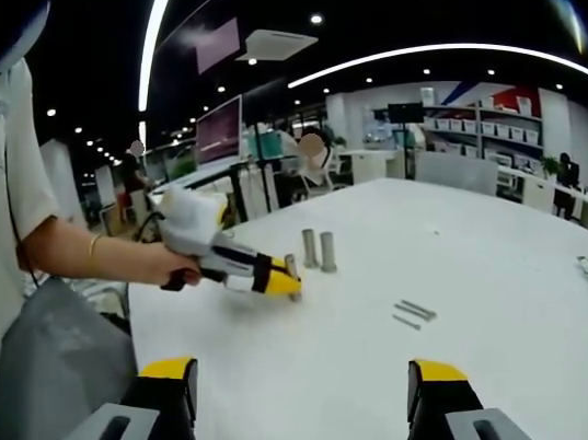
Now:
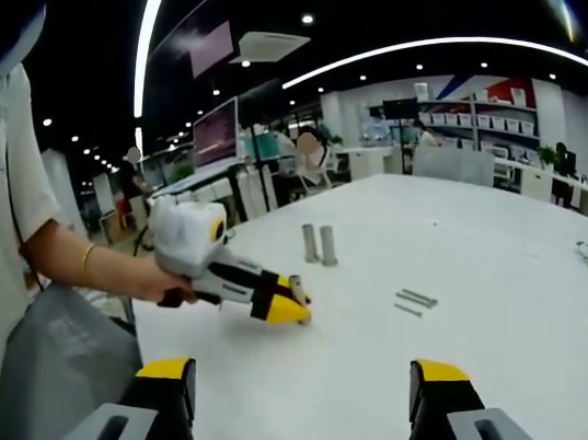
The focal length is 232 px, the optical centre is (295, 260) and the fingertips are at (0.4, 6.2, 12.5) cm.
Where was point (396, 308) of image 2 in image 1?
[395, 319]
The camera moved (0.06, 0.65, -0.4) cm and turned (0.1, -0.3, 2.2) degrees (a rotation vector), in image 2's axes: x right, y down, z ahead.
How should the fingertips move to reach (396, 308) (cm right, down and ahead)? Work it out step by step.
Match in image 1: (395, 319)
Lens distortion: small
With the camera's turn undone = (395, 319) rotated by (-0.1, 0.3, -2.2) degrees = (399, 316)
Shift in y = 316 - 308 = 8 px, too small to triangulate
Depth by eye ≈ 26.0 cm
Right of the camera ≈ 12.4 cm
Down from the camera ≈ 5.8 cm
From the fingertips = (right, down, depth) - fingertips = (12.4, 5.8, 26.0) - (0.4, 6.2, 12.5) = (12.0, -0.4, 13.5) cm
Between the fingers? no
